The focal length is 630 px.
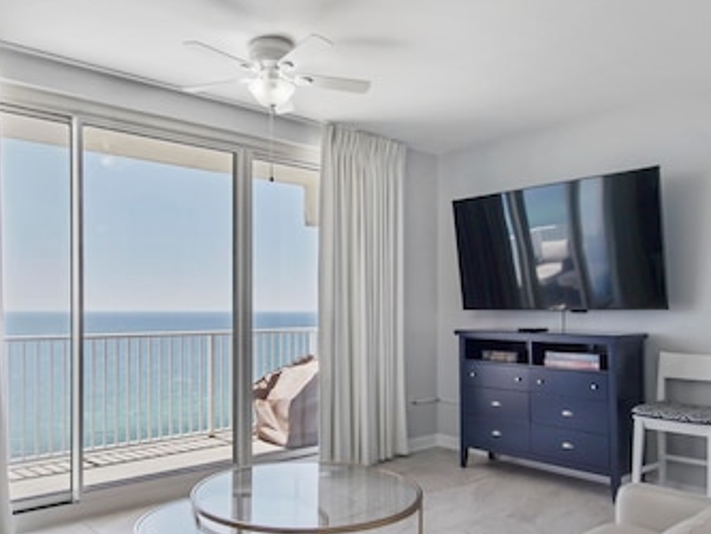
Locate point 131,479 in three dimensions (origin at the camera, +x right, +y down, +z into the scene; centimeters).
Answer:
(-129, 123, 352)

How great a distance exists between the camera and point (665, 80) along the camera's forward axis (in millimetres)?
3596

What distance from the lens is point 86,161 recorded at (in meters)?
3.48

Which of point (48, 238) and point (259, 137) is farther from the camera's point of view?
point (259, 137)

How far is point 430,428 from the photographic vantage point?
16.8ft

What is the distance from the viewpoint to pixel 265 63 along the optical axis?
9.85 feet

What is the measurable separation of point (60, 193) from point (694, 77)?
354cm

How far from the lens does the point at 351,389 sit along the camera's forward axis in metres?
4.44

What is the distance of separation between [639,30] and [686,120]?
3.91 ft

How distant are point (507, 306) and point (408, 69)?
193 cm

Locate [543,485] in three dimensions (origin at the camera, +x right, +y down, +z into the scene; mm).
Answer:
(1196, 1404, 4022)

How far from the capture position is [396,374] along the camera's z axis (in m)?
4.74

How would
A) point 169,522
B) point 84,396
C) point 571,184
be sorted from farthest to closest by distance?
1. point 571,184
2. point 84,396
3. point 169,522

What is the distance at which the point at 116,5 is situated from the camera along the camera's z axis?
103 inches

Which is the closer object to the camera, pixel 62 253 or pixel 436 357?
pixel 62 253

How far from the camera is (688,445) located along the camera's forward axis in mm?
3771

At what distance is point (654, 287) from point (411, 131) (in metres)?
1.94

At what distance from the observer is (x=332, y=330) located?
436cm

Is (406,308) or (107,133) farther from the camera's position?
(406,308)

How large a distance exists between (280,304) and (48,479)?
71.3 inches

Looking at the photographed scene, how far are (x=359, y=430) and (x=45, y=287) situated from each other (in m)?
2.30

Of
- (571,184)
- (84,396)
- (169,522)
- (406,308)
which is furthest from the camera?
(406,308)

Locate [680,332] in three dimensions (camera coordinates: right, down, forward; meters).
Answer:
(1.97, 0.40, 3.89)
